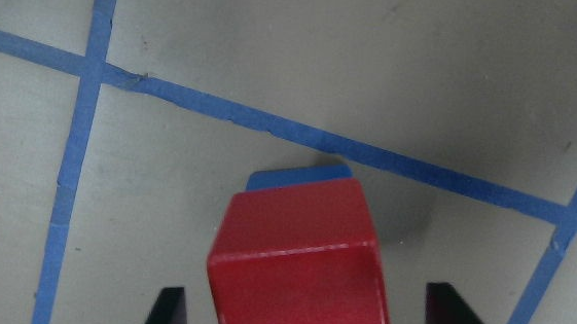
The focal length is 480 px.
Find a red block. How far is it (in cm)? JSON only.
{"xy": [294, 270], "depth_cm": 13.2}
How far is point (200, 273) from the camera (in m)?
0.25
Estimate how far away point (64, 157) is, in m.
0.24
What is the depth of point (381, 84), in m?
0.21
